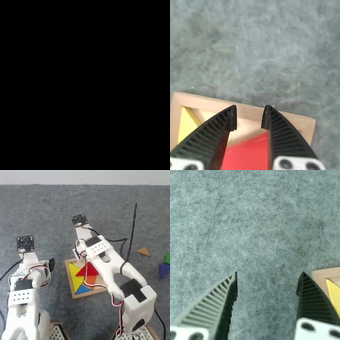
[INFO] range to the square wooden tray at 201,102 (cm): 13.3
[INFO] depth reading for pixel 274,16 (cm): 13.1
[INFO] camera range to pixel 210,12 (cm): 13.0
